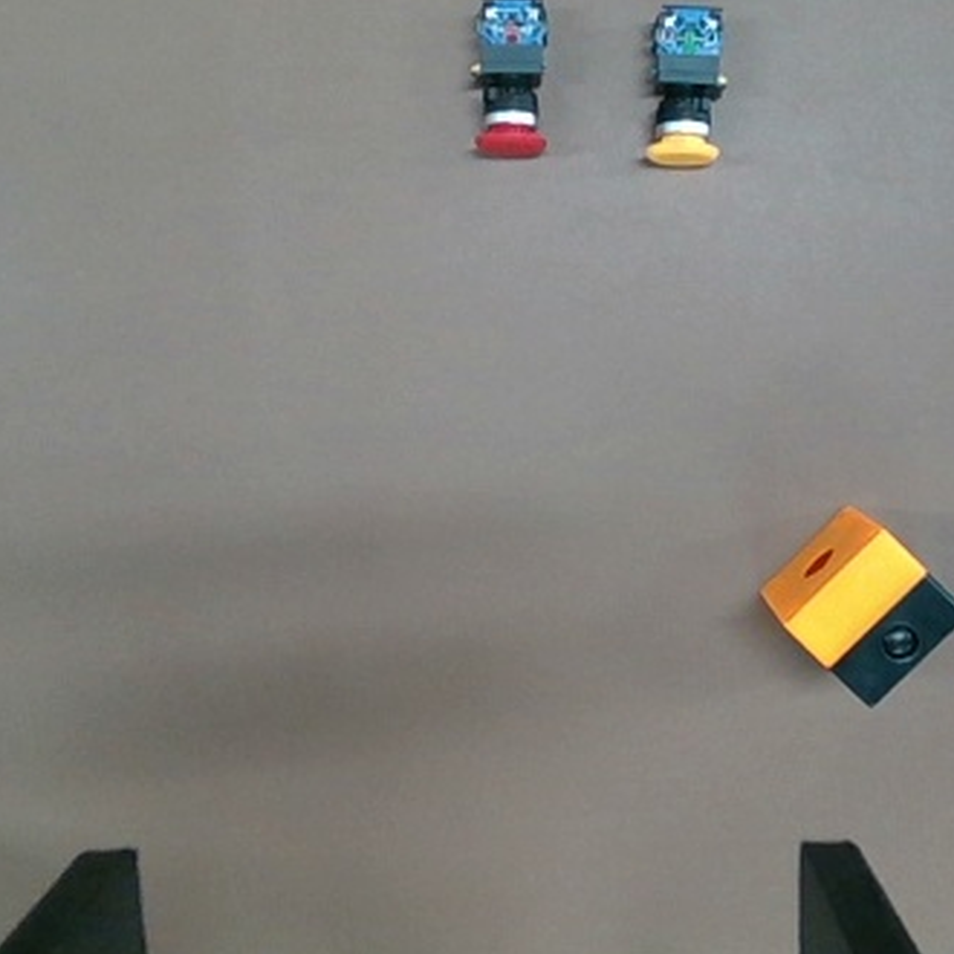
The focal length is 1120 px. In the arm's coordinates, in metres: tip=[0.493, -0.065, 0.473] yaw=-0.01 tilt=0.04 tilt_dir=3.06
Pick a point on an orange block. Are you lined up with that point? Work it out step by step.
Orange block: at (862, 605)
Where the gripper would land: (551, 467)
Offset right in the image: about 0.161 m
Offset up in the image: about -0.065 m
Image right, in the arm's axes = (cos(yaw), sin(yaw)) = (cos(-0.01), sin(-0.01)) = (1.000, -0.010)
Image up, in the arm's axes = (-sin(yaw), cos(yaw)) = (0.010, 1.000)
Move = offset right * image right + offset up * image up = 0.161 * (1.000, -0.010) + (-0.065) * (0.010, 1.000) = (0.160, -0.067) m
Goal = tip + move = (0.493, -0.065) + (0.160, -0.067) = (0.653, -0.132) m
Distance to move = sqrt(0.160^2 + (-0.067)^2) = 0.173 m
Lined up (within 0.02 m)? 0.173 >= 0.02, so no
